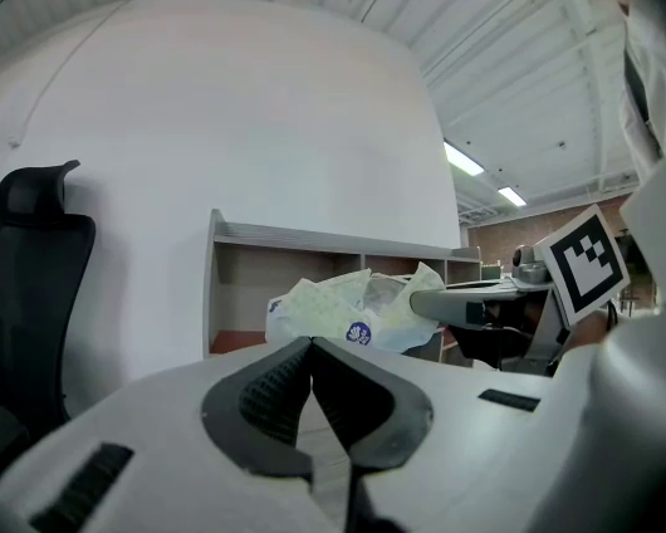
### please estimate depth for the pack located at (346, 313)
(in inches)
Roughly 6.1 inches

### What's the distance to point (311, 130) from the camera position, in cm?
Roughly 50.9 centimetres

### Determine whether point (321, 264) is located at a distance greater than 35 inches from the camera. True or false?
False

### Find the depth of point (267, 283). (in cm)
Roughly 45.5 centimetres

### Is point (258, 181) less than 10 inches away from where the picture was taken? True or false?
False

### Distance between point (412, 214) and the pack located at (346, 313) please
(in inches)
Roughly 25.4 inches

